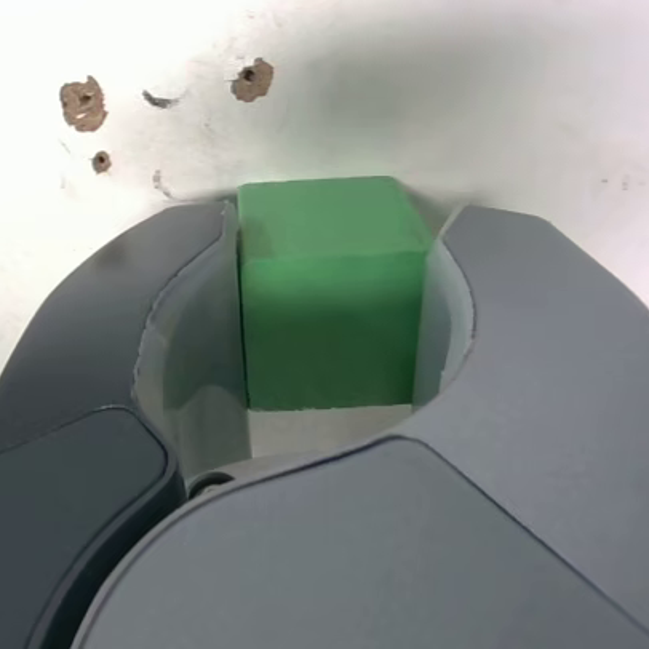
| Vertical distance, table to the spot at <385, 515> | 105 mm |
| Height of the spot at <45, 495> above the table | 97 mm |
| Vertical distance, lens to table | 143 mm |
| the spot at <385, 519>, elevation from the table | 106 mm |
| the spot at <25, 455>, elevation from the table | 91 mm |
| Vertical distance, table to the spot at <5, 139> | 0 mm |
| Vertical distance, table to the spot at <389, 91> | 0 mm |
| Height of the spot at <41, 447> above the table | 90 mm |
